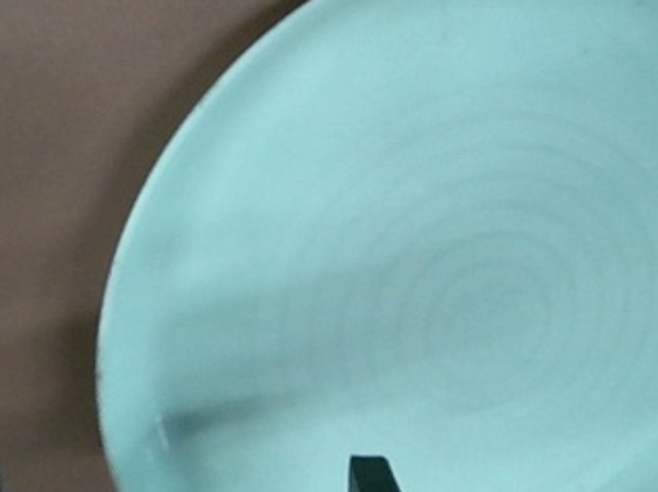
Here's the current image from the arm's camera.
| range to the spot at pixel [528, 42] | 6.6 in |
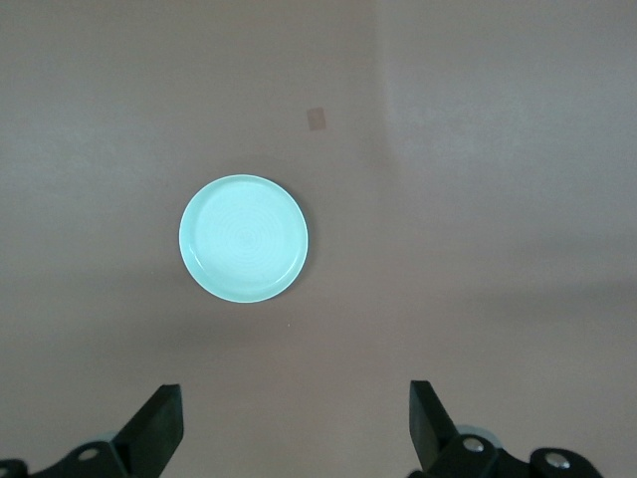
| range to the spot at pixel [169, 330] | 23.0 in |
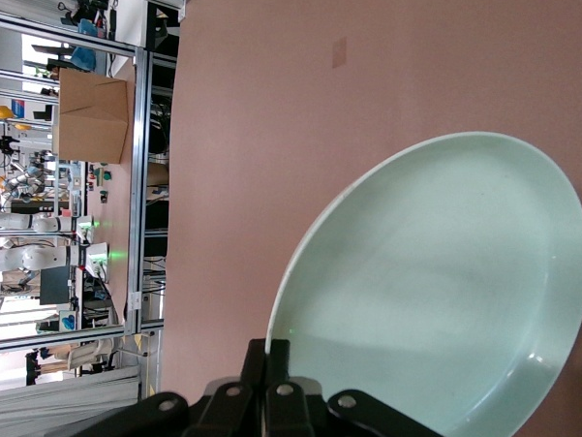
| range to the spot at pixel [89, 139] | 63.5 in |
